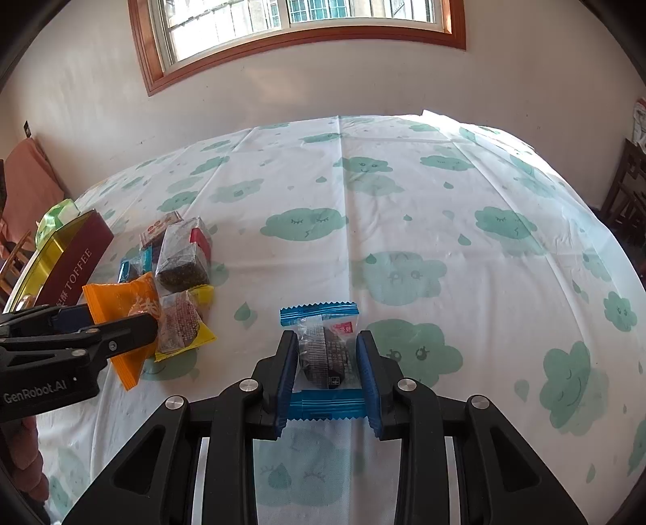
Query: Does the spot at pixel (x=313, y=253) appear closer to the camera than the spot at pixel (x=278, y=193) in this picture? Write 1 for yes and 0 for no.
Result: 1
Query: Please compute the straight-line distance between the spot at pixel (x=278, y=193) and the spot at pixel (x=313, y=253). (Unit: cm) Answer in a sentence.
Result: I'd say 9.9 cm.
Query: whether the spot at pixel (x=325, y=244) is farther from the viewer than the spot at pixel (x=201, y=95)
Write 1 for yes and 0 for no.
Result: 0
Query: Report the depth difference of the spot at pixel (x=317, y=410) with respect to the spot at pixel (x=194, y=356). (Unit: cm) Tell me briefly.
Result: -3.4 cm.
